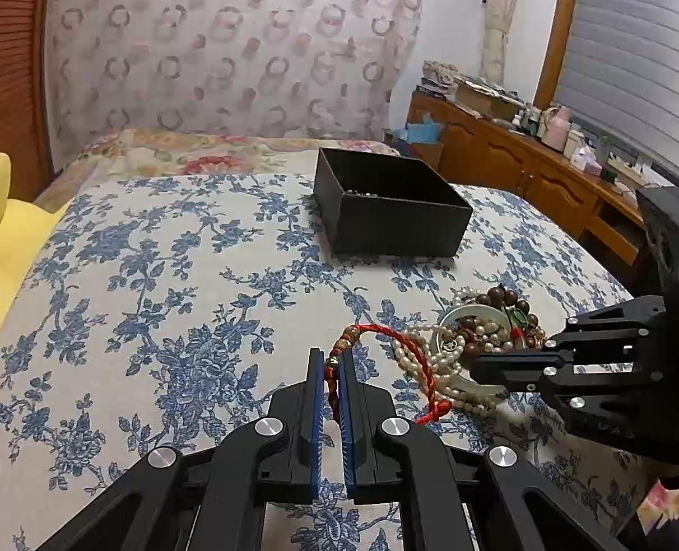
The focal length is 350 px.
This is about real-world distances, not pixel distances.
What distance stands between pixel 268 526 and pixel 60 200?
38.52 inches

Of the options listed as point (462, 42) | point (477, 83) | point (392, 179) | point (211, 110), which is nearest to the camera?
point (392, 179)

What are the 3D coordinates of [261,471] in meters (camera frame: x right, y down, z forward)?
(-0.018, 0.045, 0.068)

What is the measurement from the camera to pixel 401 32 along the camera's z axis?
1838 millimetres

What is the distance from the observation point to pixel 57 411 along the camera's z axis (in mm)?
135

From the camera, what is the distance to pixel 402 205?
284 millimetres

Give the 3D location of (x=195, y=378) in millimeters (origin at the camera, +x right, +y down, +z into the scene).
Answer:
(-83, 60, 180)

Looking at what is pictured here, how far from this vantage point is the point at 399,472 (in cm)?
6.9

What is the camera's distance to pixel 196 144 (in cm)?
123.4

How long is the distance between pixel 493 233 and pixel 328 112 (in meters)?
1.983

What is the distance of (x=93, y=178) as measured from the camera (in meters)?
0.843

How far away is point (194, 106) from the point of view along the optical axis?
69.54 inches

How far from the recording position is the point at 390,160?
1.275ft

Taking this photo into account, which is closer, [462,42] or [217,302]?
[217,302]

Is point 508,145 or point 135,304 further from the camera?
point 508,145

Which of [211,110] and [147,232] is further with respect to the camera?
[211,110]

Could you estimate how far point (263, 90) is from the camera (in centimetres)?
186.7

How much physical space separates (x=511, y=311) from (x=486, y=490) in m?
0.212

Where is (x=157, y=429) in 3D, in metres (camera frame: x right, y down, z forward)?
(-0.095, 0.081, 0.149)

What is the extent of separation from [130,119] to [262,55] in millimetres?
892

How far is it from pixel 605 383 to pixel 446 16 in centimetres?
262.1

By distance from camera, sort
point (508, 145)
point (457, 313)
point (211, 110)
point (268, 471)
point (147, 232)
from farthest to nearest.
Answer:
point (211, 110) > point (508, 145) > point (147, 232) > point (457, 313) > point (268, 471)

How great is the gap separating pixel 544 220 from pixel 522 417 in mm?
419
